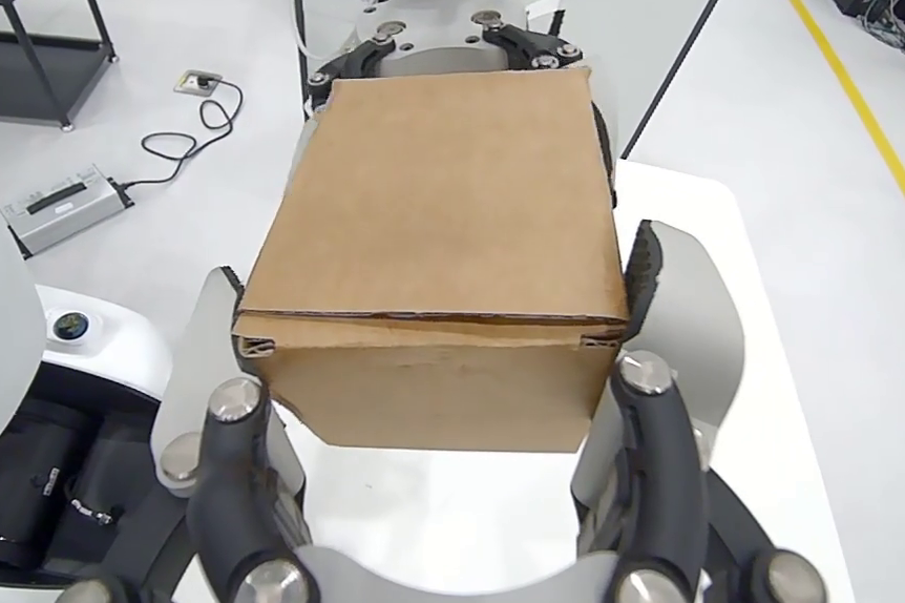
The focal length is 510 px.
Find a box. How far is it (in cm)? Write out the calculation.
Position in the image: (435, 289)
Opposite edges: (257, 260), (619, 260)
Apparent size = 619 − 257 = 362 px
Real size ≈ 7.6 cm
Depth = focal length × real size ÷ apparent size = 510 × 7.6 ÷ 362 = 10.7 cm
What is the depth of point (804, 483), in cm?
50.4
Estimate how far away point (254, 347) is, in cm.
9.8
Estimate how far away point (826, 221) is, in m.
1.75
